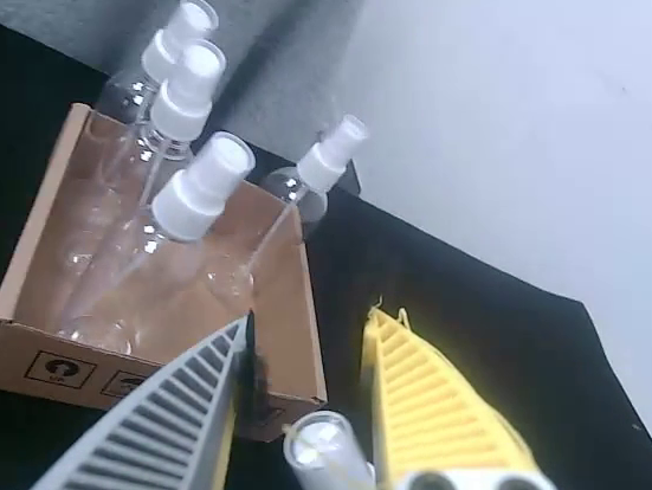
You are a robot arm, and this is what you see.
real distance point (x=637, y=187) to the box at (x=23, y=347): 84.2 cm
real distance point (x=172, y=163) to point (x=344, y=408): 19.7 cm
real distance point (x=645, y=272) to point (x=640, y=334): 8.7 cm
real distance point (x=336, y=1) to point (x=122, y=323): 34.1 cm
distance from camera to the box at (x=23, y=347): 21.4 cm
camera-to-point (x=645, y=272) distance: 77.3 cm
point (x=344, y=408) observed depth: 35.6 cm
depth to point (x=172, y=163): 25.7 cm
